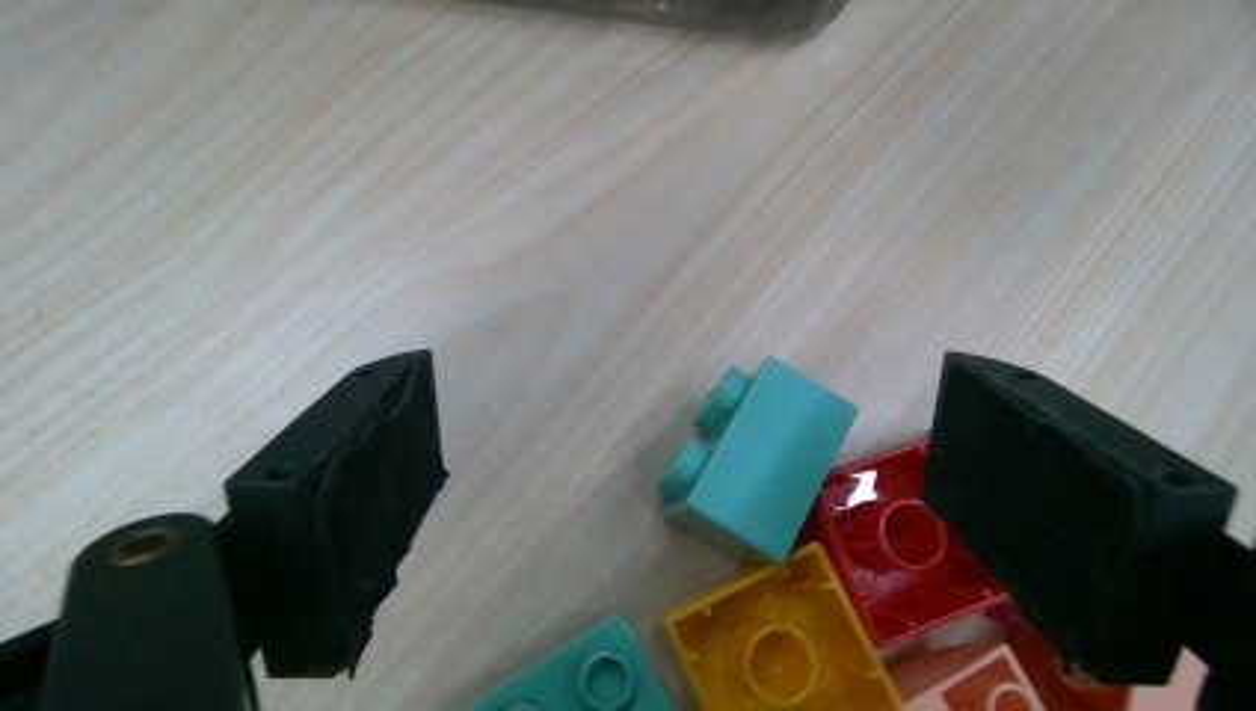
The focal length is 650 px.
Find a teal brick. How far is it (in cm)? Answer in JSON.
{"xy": [756, 451], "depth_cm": 11.2}
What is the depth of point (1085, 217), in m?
0.169
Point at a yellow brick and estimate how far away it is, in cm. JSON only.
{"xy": [771, 647], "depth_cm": 11.4}
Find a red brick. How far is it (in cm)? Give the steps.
Location: (896, 540)
Edge pixels: (850, 464), (931, 626)
Size in pixels = √((931 - 850)² + (626 - 464)²) = 181 px
Physical size ≈ 3.2 cm
Depth = focal length · physical size / size in pixels = 650 · 3.2 / 181 = 11.5 cm
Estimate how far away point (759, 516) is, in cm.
10.9
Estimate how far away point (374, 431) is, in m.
0.075
